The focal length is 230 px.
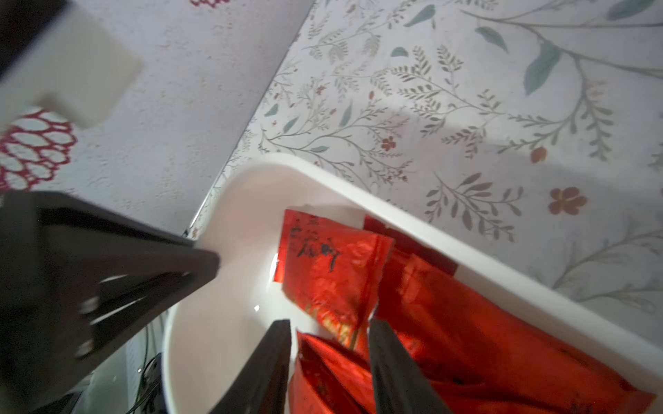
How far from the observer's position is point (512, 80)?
0.172 m

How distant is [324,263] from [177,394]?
123 mm

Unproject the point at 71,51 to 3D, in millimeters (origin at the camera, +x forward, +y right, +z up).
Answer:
(68, -76, 42)

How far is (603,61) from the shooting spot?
145 millimetres

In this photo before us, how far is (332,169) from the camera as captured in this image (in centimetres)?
25.6

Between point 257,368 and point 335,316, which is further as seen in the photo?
point 335,316

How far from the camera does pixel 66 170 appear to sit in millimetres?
353

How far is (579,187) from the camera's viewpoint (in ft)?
0.442

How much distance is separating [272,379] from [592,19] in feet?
0.878

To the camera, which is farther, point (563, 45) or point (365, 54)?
point (365, 54)

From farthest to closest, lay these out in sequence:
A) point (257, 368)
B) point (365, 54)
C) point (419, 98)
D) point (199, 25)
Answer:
point (199, 25) > point (365, 54) > point (419, 98) > point (257, 368)

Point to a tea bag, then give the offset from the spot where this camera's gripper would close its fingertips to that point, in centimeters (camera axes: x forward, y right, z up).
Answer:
(333, 362), offset (4.2, 0.2, -3.8)

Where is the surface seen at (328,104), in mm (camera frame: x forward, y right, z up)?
(290, 0, 115)

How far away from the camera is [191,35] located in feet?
1.237

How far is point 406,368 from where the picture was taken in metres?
0.070

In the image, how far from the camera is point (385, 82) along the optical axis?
245 mm

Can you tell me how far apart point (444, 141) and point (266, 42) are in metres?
0.410

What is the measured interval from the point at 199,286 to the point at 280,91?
0.306 m
